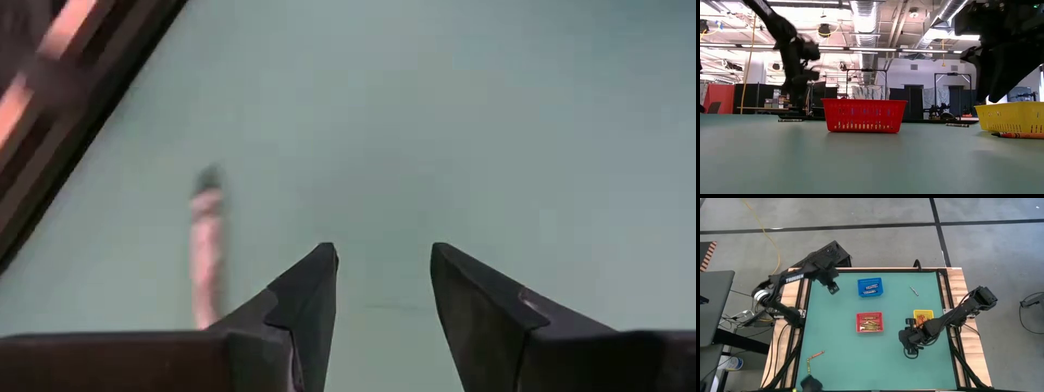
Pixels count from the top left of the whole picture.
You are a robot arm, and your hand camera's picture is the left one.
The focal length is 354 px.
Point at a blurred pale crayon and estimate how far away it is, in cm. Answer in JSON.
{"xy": [204, 245], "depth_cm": 17.0}
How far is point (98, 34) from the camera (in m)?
0.15
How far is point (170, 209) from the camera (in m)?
0.17
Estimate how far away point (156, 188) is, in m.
0.17
